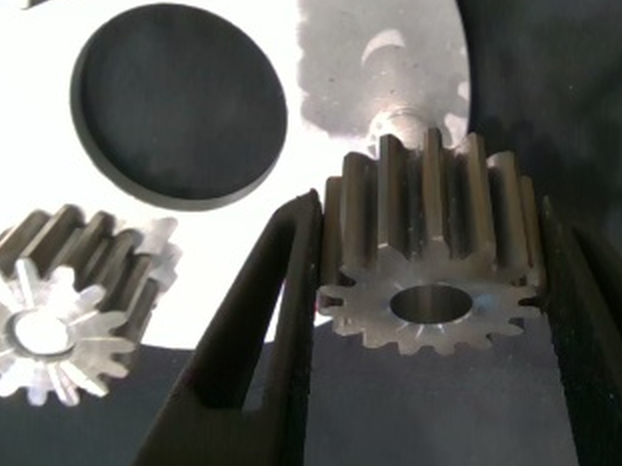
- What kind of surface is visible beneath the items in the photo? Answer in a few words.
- A dark, flat surface
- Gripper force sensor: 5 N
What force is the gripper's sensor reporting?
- The gripper's force sensor is reporting 5 N.
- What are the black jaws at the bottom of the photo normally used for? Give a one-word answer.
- Gripping
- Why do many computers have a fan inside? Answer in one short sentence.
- The fan moves air to keep the parts from overheating.
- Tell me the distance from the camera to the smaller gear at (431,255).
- 10.3 cm.
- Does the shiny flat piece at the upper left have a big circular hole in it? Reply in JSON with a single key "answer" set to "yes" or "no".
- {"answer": "yes"}
